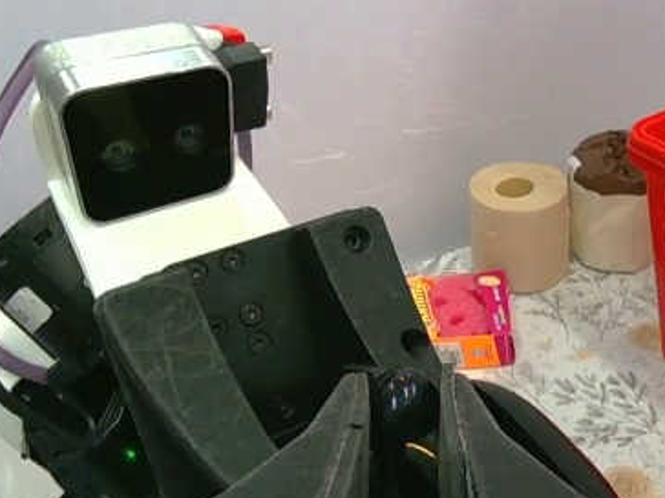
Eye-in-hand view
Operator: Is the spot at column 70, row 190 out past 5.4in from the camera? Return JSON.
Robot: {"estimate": true}
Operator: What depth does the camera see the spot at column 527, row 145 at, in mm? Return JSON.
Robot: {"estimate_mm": 885}
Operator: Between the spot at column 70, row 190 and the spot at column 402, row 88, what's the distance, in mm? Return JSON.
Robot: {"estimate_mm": 641}
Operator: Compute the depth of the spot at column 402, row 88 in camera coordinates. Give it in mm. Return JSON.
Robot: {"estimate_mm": 796}
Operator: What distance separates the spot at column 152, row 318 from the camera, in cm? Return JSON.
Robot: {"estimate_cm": 17.1}
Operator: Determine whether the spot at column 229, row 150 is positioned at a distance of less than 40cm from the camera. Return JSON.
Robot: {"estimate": true}
